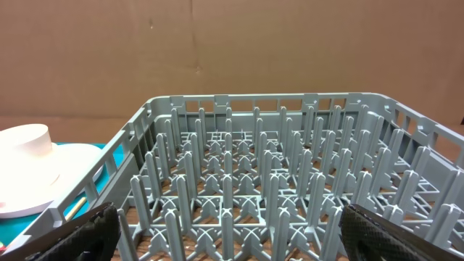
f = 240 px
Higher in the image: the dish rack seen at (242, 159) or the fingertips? the dish rack seen at (242, 159)
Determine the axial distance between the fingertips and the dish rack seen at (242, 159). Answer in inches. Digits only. 11.0
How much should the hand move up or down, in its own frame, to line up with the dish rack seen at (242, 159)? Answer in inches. down: 5.8
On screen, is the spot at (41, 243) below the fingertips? yes
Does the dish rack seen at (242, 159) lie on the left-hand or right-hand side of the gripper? right
